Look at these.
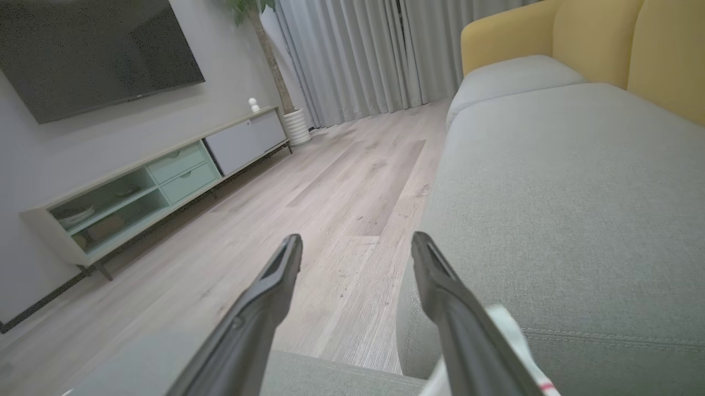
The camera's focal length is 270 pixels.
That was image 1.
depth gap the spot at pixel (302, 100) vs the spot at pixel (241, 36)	0.82 metres.
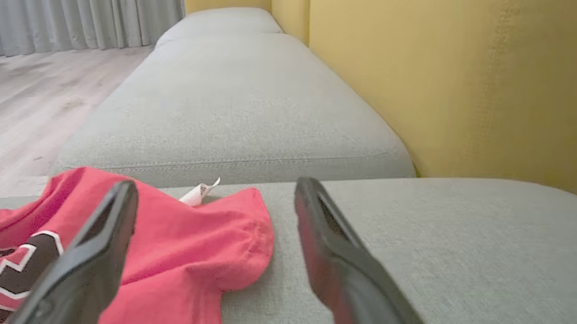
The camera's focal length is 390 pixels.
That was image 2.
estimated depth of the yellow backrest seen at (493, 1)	0.49 metres.
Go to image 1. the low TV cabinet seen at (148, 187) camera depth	1.72 metres.
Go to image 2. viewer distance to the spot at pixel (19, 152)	1.32 metres.
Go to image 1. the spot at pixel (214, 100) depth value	2.44 metres.
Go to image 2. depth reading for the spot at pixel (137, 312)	0.20 metres.
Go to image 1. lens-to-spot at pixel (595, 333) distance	0.27 metres.
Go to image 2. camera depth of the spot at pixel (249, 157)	0.55 metres.
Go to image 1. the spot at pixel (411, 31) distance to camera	2.79 metres.
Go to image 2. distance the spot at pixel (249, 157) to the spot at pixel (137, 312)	0.36 metres.
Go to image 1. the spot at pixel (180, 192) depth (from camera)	1.84 metres.
